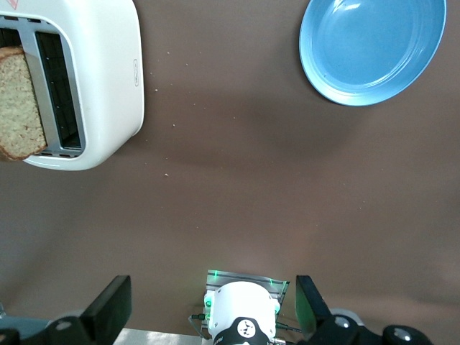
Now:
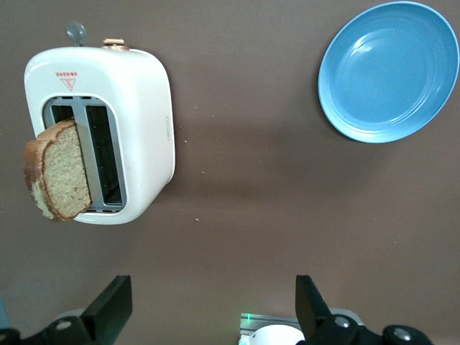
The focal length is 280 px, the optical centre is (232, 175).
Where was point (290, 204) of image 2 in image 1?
[262, 164]
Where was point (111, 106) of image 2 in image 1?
[65, 34]
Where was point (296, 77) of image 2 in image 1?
[277, 28]
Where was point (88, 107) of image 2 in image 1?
[38, 33]
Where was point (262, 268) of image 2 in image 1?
[231, 227]
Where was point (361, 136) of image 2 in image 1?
[339, 97]
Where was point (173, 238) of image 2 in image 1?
[141, 193]
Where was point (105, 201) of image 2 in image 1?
[62, 145]
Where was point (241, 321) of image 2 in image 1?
[207, 277]
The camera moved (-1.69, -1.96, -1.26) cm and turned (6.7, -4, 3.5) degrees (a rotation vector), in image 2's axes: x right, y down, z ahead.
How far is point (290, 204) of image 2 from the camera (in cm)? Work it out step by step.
Same point in image 1: (262, 164)
Lens distortion: small
Corrected for the turn = (262, 164) rotated by (-6.7, 4, -3.5) degrees = (282, 194)
Disparity in y = 194 - 204 = -10 px
Pixels from centre = 194 - 175 = 19 px
Depth = (focal length * move down - pixels from centre * move ahead) / disparity = (280 * (-1.96) - 19 * (-1.26)) / (-10) = (-548.8 - (-23.94)) / (-10) = -524.86 / (-10) = 52.5 cm
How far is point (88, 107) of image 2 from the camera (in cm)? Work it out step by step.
Same point in image 1: (38, 33)
Lens distortion: small
Corrected for the turn = (38, 33) rotated by (-6.7, 4, -3.5) degrees = (67, 87)
Disparity in x = 67 - 88 = -21 px
Pixels from centre = 67 - 232 = -165 px
Depth = (focal length * move right - pixels from centre * move ahead) / disparity = (280 * (-1.69) - (-165) * (-1.26)) / (-21) = (-473.2 - 207.9) / (-21) = -681.1 / (-21) = 32.4 cm
